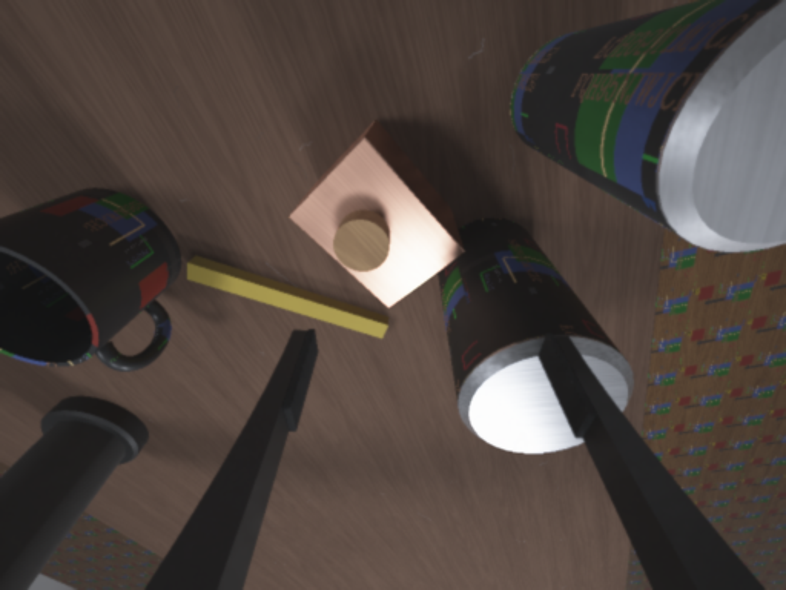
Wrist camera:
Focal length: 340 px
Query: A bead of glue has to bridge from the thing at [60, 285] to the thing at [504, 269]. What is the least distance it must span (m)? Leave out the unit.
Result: 0.179
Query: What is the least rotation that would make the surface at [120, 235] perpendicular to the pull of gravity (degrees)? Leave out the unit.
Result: 90
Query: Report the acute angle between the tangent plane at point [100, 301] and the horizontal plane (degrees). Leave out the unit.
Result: 90
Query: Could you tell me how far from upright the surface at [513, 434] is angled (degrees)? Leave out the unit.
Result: 90
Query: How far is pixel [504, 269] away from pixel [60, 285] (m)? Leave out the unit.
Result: 0.209
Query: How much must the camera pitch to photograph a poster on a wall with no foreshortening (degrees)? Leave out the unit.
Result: 57
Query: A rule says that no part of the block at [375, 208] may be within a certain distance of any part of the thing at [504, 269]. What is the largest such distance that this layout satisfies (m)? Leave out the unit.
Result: 0.012
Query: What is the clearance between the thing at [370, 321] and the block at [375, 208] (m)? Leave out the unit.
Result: 0.051
